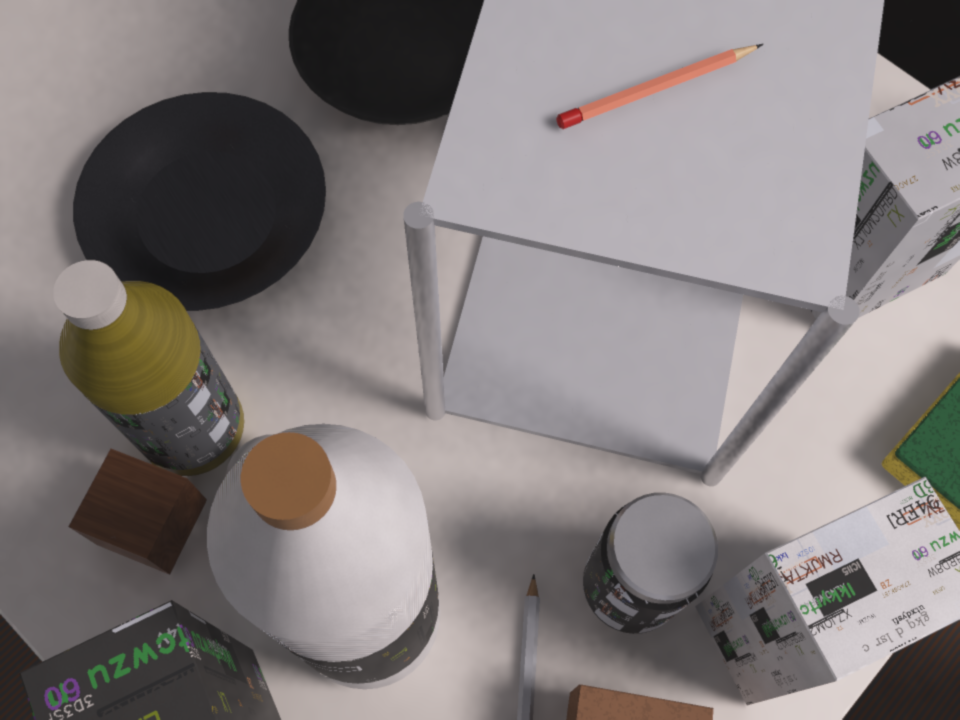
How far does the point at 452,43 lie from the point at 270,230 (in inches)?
7.96

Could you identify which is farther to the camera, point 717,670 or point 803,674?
point 717,670

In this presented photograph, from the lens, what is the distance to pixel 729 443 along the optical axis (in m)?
0.600

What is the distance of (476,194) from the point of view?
45.4 centimetres

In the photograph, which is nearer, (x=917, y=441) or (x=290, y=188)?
(x=917, y=441)

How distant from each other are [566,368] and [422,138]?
0.206m

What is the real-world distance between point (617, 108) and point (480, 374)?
25.9 centimetres

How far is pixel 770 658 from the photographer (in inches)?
21.47

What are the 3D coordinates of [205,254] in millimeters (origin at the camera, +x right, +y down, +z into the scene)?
(-188, -72, 724)

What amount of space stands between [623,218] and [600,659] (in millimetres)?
300

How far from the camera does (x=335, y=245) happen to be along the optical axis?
2.401 feet

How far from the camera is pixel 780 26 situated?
1.604 feet

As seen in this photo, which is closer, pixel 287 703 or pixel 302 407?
pixel 287 703

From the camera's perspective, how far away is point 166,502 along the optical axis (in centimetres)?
61.2

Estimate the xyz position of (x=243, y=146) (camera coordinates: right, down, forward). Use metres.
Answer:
(-0.168, -0.152, 0.752)

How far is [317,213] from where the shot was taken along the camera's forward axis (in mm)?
716

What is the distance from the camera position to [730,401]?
0.693 meters
